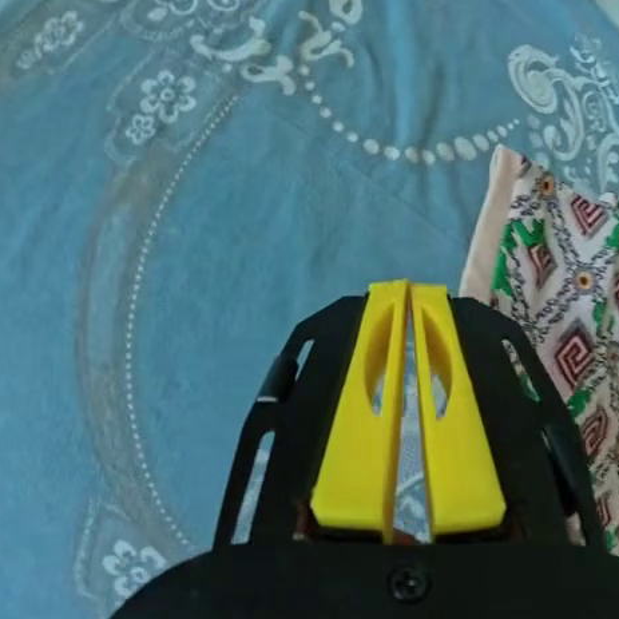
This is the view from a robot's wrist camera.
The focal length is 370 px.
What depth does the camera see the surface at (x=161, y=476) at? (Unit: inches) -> The depth is 8.6 inches.
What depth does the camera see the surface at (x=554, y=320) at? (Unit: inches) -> The depth is 11.2 inches.
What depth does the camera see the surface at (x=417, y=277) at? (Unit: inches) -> The depth is 10.6 inches.
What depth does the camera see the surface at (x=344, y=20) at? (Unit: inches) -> The depth is 11.4 inches.
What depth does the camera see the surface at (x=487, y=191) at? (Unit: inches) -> The depth is 11.5 inches.
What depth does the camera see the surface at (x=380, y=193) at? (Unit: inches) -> The depth is 10.7 inches.
